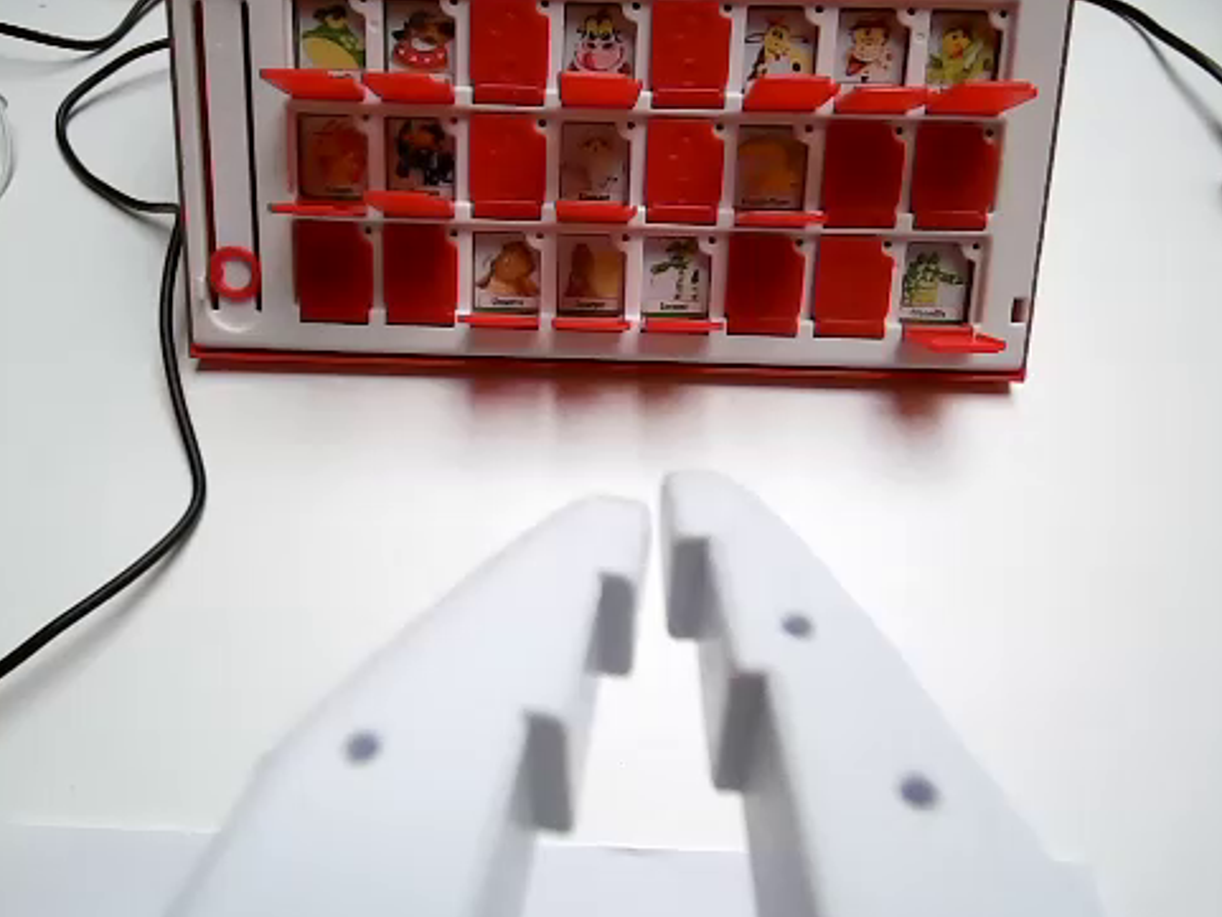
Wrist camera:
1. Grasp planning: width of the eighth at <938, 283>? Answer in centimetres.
My estimate is 2.4 cm.
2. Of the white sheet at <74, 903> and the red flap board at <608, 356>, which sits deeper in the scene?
The red flap board is more distant.
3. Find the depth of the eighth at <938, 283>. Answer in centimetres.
Approximately 32.4 cm.
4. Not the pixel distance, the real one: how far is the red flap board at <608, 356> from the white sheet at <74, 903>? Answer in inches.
The distance is about 9.0 in.
